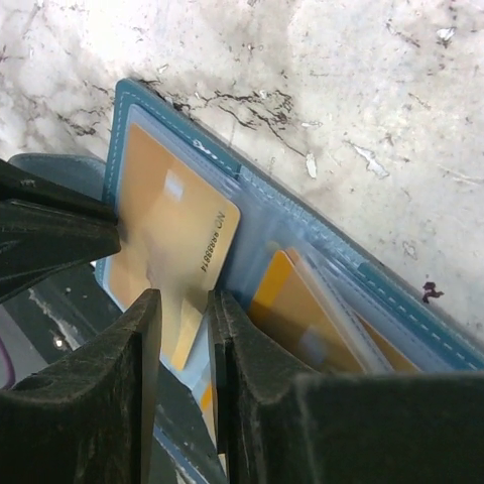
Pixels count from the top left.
Straight-line range from the fingertips to the thin credit card at 176,214: 3 cm.
